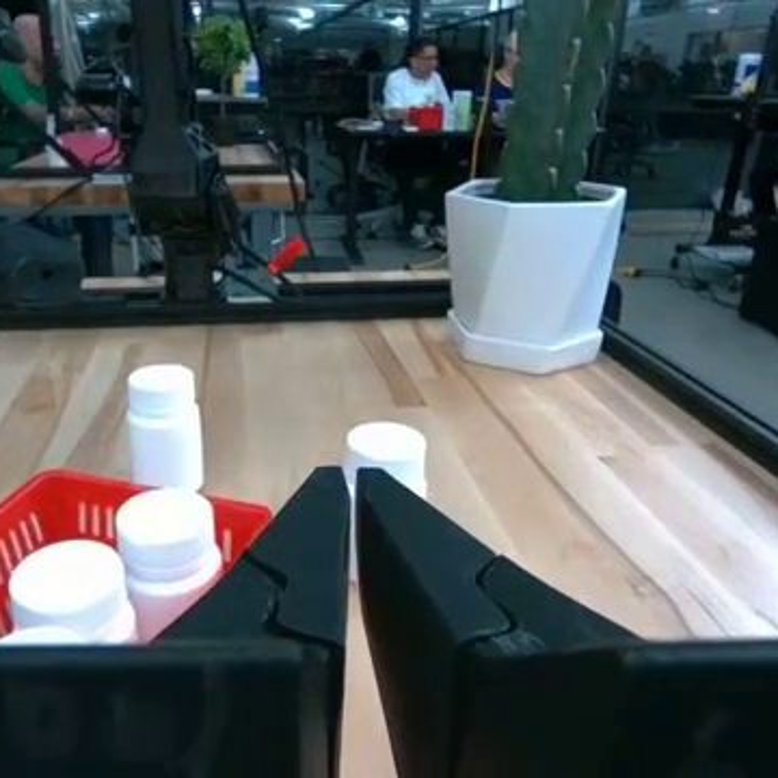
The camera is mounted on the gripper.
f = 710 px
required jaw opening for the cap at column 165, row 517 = 3.5 cm
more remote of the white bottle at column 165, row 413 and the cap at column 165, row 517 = the white bottle
